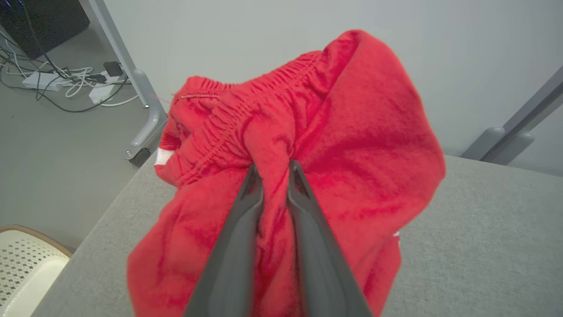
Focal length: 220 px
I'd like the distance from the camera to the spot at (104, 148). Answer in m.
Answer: 0.696 metres
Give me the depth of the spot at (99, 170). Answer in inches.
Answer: 25.4 inches
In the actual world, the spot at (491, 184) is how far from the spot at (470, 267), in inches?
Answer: 4.5 inches
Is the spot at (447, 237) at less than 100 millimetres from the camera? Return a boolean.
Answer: false
